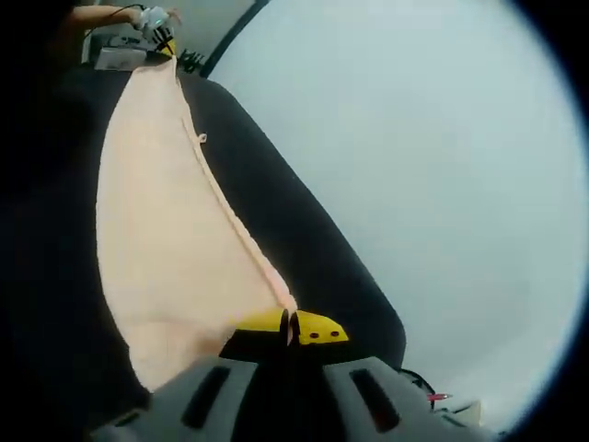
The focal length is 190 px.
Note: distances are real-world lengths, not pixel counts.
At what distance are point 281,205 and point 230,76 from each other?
29.06 inches

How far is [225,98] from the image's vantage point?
59.6cm

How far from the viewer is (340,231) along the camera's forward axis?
0.474 m

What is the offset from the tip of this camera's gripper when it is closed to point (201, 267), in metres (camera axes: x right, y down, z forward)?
(-0.100, -0.011, 0.040)

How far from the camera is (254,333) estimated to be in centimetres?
8.0

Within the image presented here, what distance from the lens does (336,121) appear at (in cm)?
45.3

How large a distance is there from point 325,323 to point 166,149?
0.315m

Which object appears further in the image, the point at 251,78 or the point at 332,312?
the point at 251,78

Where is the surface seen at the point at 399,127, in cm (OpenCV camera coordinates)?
(24.6, -21.7, 36.3)

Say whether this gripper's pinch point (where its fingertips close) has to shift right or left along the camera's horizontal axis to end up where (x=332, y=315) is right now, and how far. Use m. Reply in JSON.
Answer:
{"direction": "right", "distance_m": 0.048}

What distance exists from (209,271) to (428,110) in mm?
515

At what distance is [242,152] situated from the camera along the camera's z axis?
411 mm

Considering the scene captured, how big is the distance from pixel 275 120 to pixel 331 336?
0.621 meters

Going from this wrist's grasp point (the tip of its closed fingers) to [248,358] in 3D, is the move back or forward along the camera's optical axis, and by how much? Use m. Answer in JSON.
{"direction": "back", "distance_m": 0.069}

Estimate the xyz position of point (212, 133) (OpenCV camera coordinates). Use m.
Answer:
(-0.183, -0.198, 0.378)

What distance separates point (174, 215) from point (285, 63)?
0.638 meters

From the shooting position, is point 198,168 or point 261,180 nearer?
point 198,168

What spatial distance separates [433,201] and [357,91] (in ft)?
1.082

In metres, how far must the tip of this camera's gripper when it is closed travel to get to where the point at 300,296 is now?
0.134

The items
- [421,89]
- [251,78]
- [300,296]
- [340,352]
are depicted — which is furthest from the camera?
[251,78]

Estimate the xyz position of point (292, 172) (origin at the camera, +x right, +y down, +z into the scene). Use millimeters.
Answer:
(-3, -131, 513)

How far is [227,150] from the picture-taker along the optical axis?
0.374 m

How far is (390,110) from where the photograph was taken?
14.41 inches

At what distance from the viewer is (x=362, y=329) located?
285 mm

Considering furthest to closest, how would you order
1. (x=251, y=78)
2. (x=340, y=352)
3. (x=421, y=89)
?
(x=251, y=78), (x=421, y=89), (x=340, y=352)

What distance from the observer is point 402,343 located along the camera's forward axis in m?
0.336

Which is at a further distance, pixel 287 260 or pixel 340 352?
pixel 287 260
